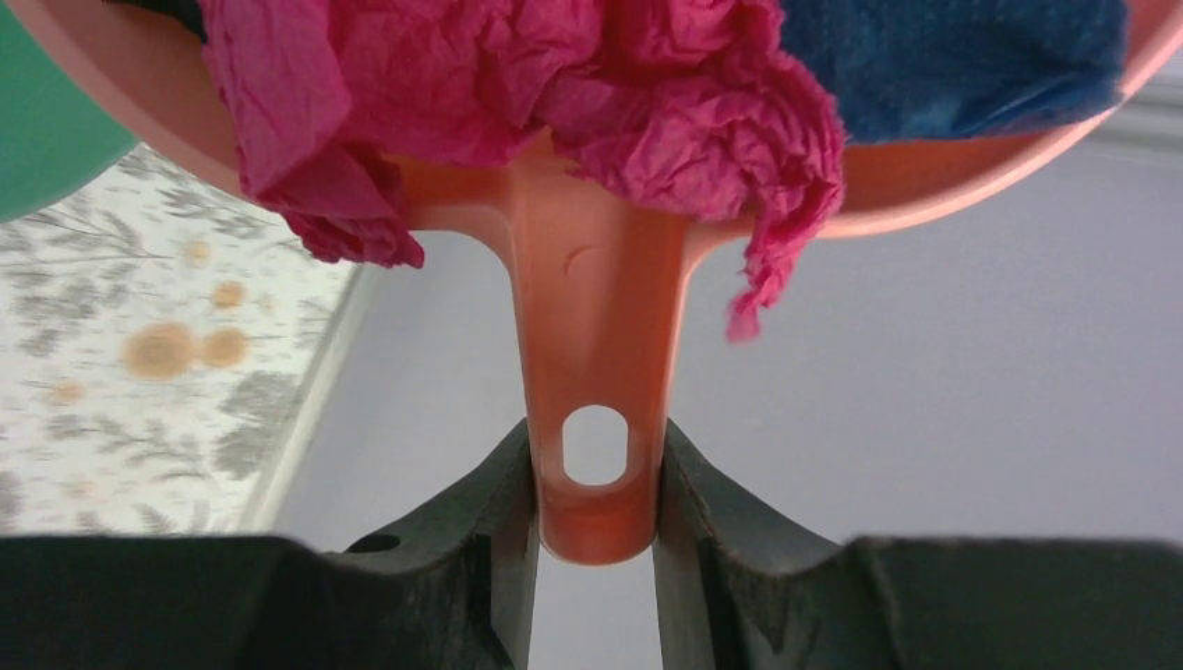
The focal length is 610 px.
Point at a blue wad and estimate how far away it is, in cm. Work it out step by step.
Position in the image: (963, 42)
Edges: (814, 71), (1122, 71)
Size in pixels = 1122 - 814 = 308 px
True size ≈ 3.6 cm
Depth = focal length · true size / size in pixels = 610 · 3.6 / 308 = 7.1 cm
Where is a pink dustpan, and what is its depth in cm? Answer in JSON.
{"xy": [586, 279], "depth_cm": 9.0}
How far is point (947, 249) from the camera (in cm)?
38.6
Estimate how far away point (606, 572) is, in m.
0.44
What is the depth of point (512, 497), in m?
0.09
